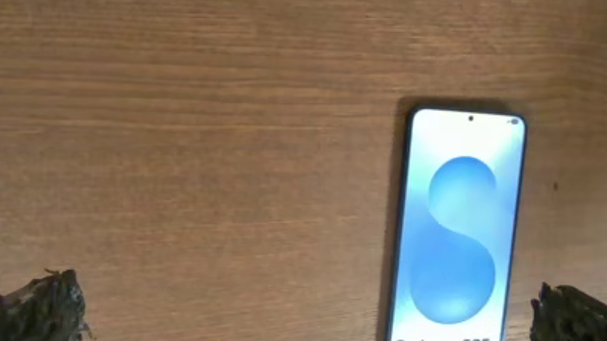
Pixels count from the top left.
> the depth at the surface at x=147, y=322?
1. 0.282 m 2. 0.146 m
1
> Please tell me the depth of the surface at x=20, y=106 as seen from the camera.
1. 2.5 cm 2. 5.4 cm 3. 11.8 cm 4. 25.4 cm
4
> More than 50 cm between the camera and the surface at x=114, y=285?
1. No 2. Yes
1
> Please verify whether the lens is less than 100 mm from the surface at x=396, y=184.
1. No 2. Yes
1
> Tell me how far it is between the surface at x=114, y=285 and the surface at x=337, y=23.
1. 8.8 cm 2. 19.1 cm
2
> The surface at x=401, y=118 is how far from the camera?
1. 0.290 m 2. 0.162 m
1
